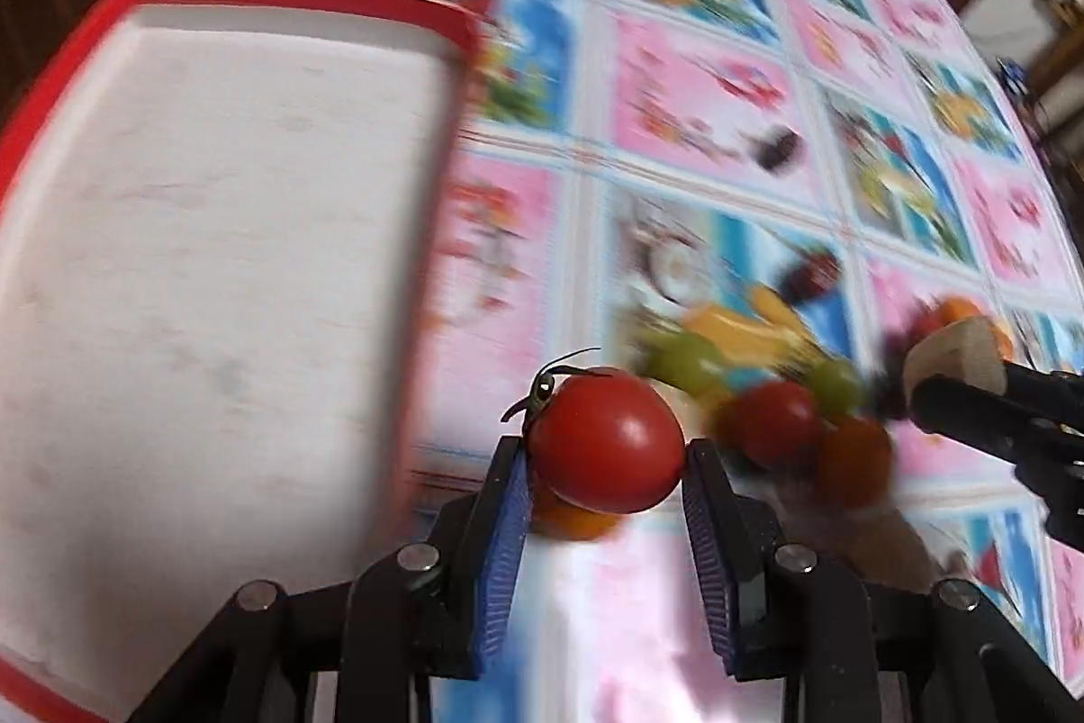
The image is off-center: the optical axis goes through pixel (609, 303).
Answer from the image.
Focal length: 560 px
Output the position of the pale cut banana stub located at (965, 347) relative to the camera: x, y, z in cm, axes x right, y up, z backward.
(13.5, -1.5, -17.9)
